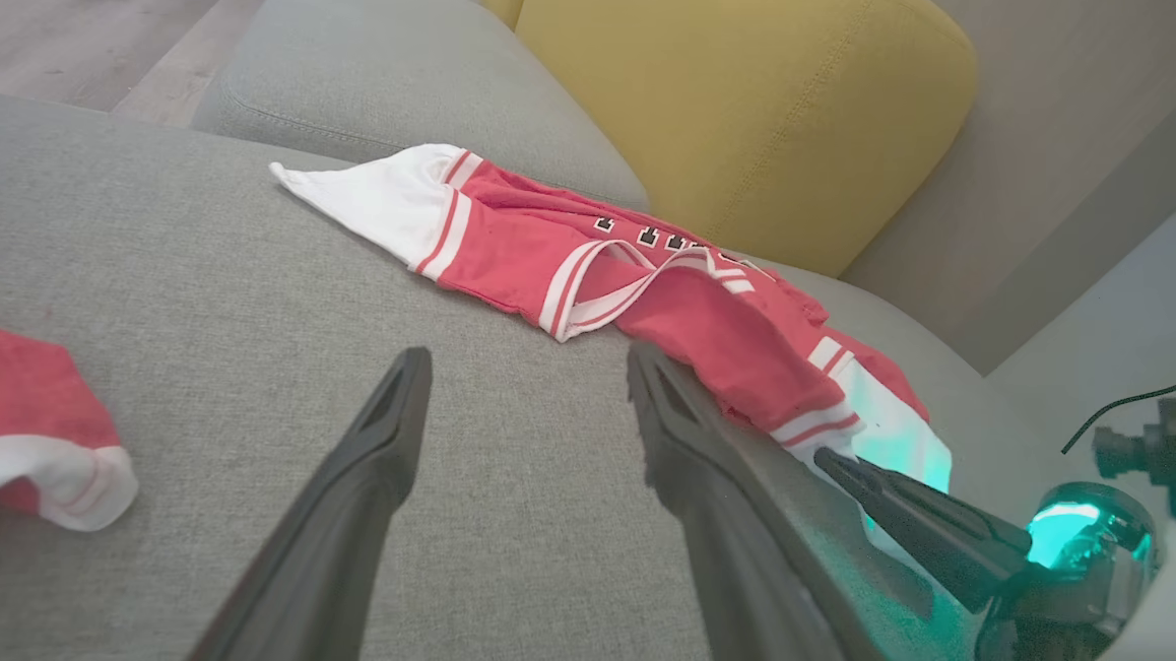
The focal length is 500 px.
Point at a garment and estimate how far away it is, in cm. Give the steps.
Pixel: (569, 261)
Opposite edges: (369, 162), (939, 439)
Apparent size = √((939 − 369)² + (439 − 162)²) = 634 px
Physical size ≈ 39.3 cm
Distance = focal length × physical size / apparent size = 500 × 39.3 / 634 = 31.0 cm
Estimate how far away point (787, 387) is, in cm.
25.3
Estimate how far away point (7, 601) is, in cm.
11.9
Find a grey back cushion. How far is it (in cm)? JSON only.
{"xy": [379, 68], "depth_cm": 59.1}
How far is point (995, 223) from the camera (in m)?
0.625
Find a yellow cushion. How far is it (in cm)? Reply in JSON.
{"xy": [767, 73], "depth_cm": 59.5}
